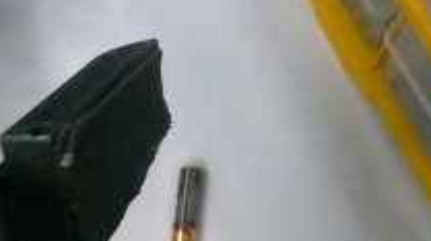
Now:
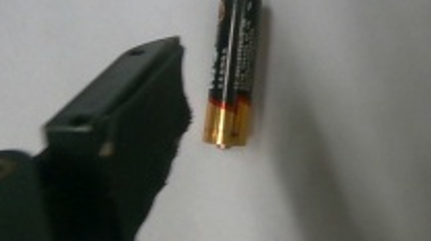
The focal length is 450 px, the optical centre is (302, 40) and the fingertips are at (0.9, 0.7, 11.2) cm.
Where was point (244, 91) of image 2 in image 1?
[192, 222]
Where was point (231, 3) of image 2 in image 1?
[185, 172]
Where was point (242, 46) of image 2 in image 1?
[191, 196]
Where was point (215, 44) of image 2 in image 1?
[176, 195]
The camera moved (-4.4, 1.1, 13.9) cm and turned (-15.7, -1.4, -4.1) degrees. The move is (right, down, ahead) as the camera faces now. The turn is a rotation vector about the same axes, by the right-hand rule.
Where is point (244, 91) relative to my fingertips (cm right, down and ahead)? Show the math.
Same point in image 1: (192, 222)
Lens distortion: small
With the camera's turn undone = (192, 222) rotated by (15.7, 1.4, 4.1) degrees = (203, 82)
Disparity in x = 203 - 244 = -41 px
Pixels from centre = 203 - 302 = -99 px
Depth = (focal length · move right - pixels from centre · move ahead) / disparity = (450 · (-4.4) - (-99) · 13.9) / (-41) = (-1980 - (-1376.1)) / (-41) = -603.9 / (-41) = 14.7 cm
Right of the camera = (x - centre x) · depth / focal length = (244 - 302) · 14.7 / 450 = -1.9 cm
Down from the camera = (y - centre y) · depth / focal length = (91 - 40) · 14.7 / 450 = 1.7 cm
Offset = (right, down, depth) - fingertips = (-1.9, 1.7, 14.7) - (0.9, 0.7, 11.2) = (-2.8, 1.0, 3.5) cm
Between the fingers? no
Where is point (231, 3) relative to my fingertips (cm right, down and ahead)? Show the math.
Same point in image 1: (185, 172)
Lens distortion: small
With the camera's turn undone = (185, 172) rotated by (15.7, 1.4, 4.1) degrees = (197, 37)
Disparity in x = 197 - 231 = -34 px
Pixels from centre = 197 - 302 = -105 px
Depth = (focal length · move right - pixels from centre · move ahead) / disparity = (450 · (-4.4) - (-105) · 13.9) / (-34) = (-1980 - (-1459.5)) / (-34) = -520.5 / (-34) = 15.3 cm
Right of the camera = (x - centre x) · depth / focal length = (231 - 302) · 15.3 / 450 = -2.4 cm
Down from the camera = (y - centre y) · depth / focal length = (3 - 40) · 15.3 / 450 = -1.3 cm
Offset = (right, down, depth) - fingertips = (-2.4, -1.3, 15.3) - (0.9, 0.7, 11.2) = (-3.3, -2.0, 4.1) cm
Between the fingers? no
